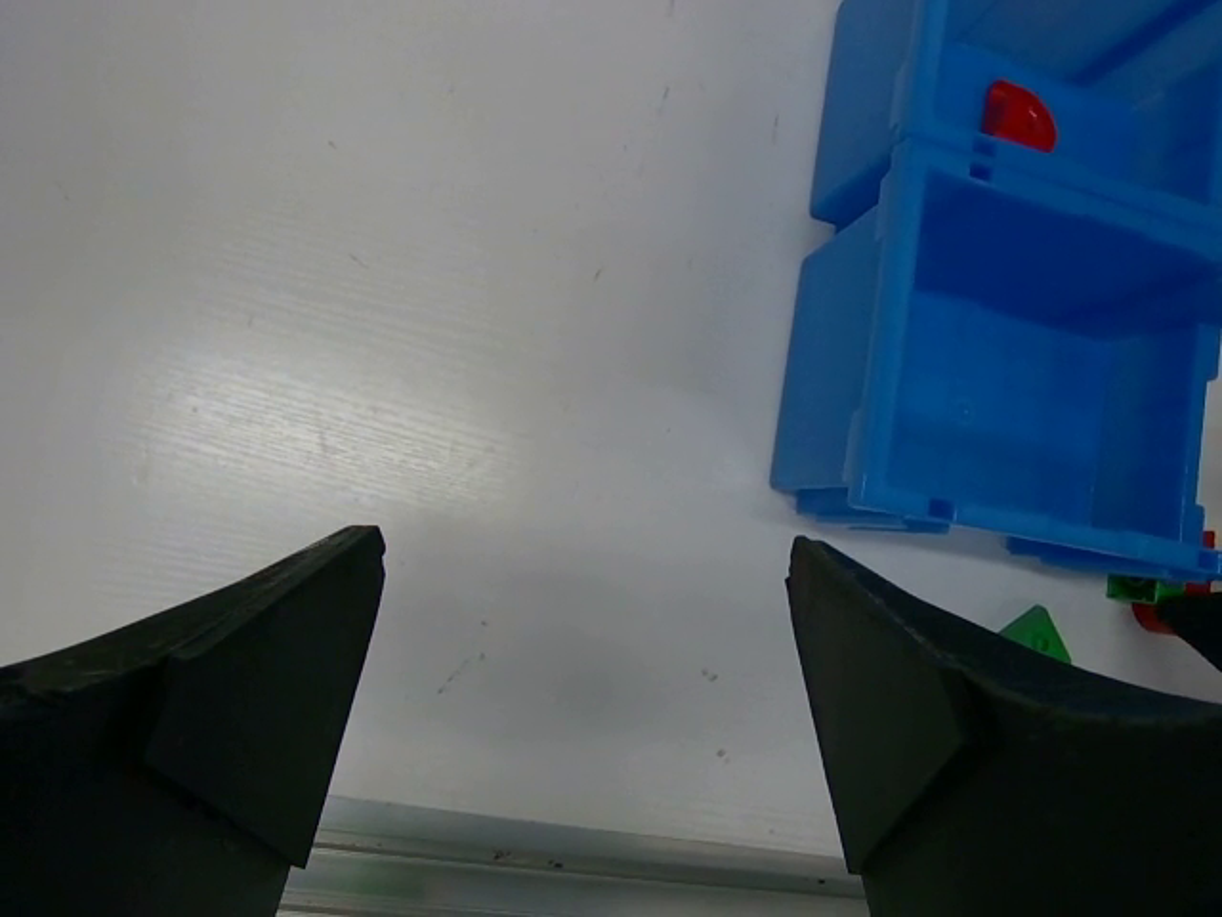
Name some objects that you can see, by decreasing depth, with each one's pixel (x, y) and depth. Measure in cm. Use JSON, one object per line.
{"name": "blue plastic bin", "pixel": [1131, 88], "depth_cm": 44.8}
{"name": "blue plastic bin", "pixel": [1030, 360], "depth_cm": 43.7}
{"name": "red block", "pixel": [1011, 111], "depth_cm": 42.7}

